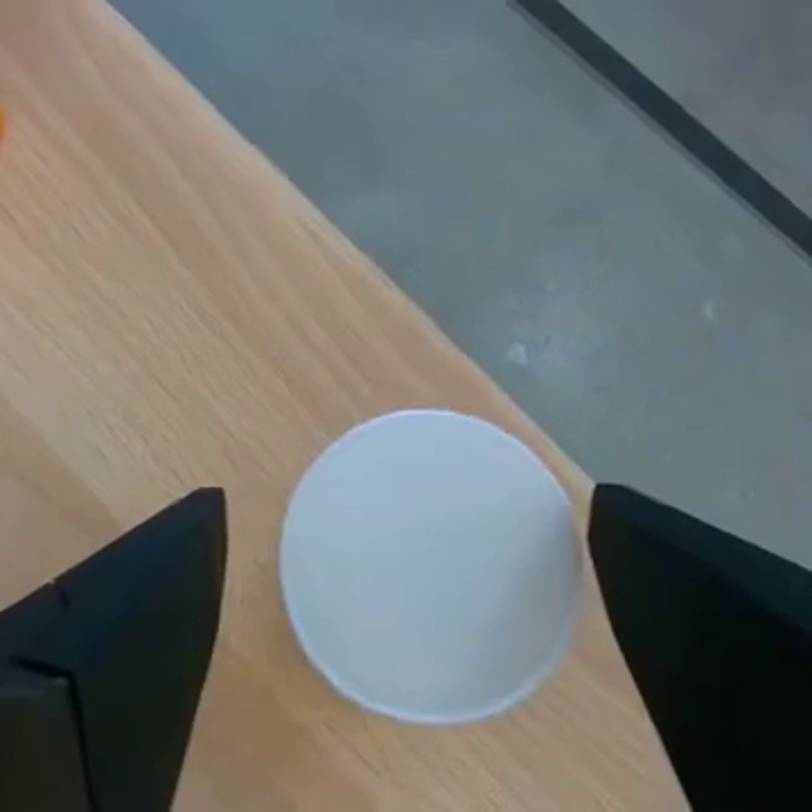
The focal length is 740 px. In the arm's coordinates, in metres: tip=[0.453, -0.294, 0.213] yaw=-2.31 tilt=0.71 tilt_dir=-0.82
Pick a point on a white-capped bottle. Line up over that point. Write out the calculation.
White-capped bottle: at (427, 562)
Where the gripper would land: (425, 529)
Gap right in the picture ≈ 0.000 m
Gap up in the picture ≈ -0.004 m
Picture right, in the arm's axes = (cos(yaw), sin(yaw)) = (cos(-2.31), sin(-2.31)) = (-0.674, -0.739)
Picture up, in the arm's axes = (-sin(yaw), cos(yaw)) = (0.739, -0.674)
Move = gap right × picture right + gap up × picture up = 0.000 × (-0.674, -0.739) + (-0.004) × (0.739, -0.674) = (-0.003, 0.003) m
New position = tip + move = (0.453, -0.294) + (-0.003, 0.003) = (0.450, -0.291) m
Distance to move = √((-0.003)² + 0.003²) = 0.004 m
Lined up before the move (within 0.02 m)? 0.004 < 0.02, so yes
